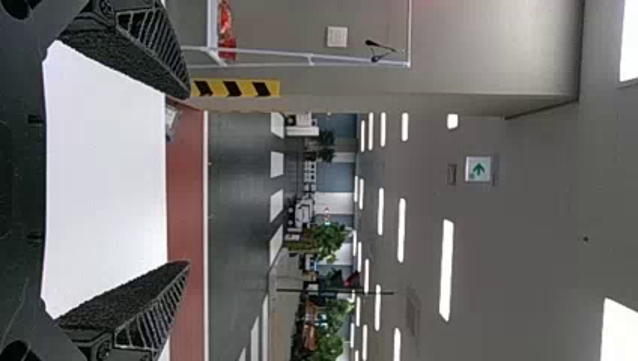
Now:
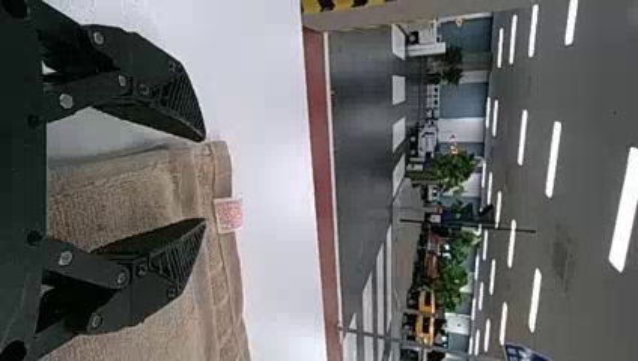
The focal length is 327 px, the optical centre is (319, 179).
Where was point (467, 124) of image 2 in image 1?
[339, 198]
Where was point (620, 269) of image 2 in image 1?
[447, 320]
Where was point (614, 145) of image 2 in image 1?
[435, 217]
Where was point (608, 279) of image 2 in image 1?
[441, 329]
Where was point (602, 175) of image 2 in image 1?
[431, 242]
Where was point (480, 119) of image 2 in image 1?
[350, 194]
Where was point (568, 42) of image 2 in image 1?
[404, 139]
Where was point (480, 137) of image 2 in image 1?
[350, 210]
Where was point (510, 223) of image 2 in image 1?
[375, 287]
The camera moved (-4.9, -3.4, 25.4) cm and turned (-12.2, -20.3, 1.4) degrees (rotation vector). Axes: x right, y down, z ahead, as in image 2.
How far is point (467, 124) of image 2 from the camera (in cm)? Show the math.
Same point in image 1: (339, 198)
Lens distortion: small
With the camera's turn undone = (339, 198) rotated by (12.2, 20.3, -1.4) degrees = (464, 124)
Parallax in x = 464 − 467 = -3 px, too small to triangulate
Depth ≈ 1421.8 cm
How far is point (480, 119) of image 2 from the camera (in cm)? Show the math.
Same point in image 1: (350, 194)
Lens distortion: small
With the camera's turn undone = (350, 194) rotated by (12.2, 20.3, -1.4) degrees = (478, 119)
Parallax in x = 478 − 480 = -2 px, too small to triangulate
Depth ≈ 1396.5 cm
